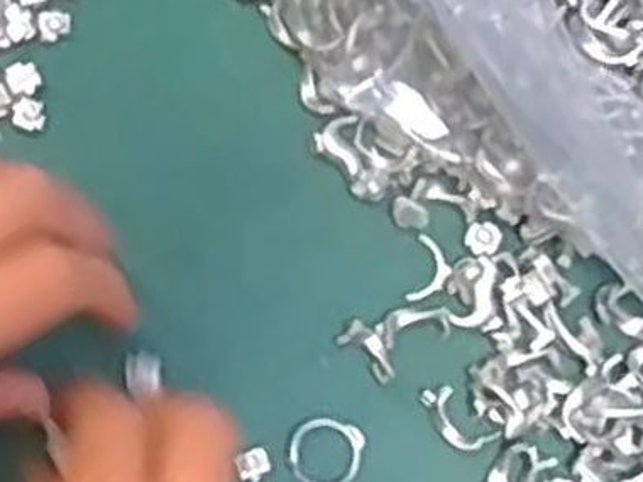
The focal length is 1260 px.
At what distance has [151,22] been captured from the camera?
356 millimetres

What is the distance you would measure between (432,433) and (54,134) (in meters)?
0.130

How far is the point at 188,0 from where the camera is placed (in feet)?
1.178

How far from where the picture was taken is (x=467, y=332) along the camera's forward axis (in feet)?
1.149

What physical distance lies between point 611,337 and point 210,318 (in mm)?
109

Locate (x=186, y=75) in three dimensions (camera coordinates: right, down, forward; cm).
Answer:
(-3.8, -4.7, 35.6)

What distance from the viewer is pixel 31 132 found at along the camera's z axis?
0.341 m

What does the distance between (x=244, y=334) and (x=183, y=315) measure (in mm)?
17

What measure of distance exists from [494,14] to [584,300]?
85 mm

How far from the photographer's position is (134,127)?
0.349m

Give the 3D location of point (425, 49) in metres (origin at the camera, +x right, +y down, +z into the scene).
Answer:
(0.027, -0.051, 0.348)

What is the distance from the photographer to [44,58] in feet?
1.137

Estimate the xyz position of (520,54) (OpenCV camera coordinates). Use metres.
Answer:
(0.049, -0.047, 0.333)

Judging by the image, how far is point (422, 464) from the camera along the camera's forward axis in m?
0.342

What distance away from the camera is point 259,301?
13.62 inches

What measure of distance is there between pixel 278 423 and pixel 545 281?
83 mm

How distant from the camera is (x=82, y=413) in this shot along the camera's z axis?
0.288 m

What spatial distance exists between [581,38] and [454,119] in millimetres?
49
